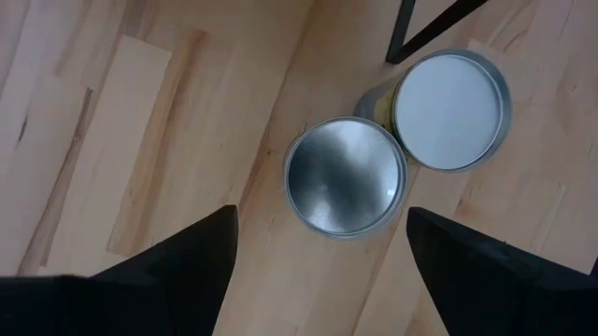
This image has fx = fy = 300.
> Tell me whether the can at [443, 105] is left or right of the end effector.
Right
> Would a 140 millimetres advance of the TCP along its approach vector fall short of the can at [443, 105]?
No
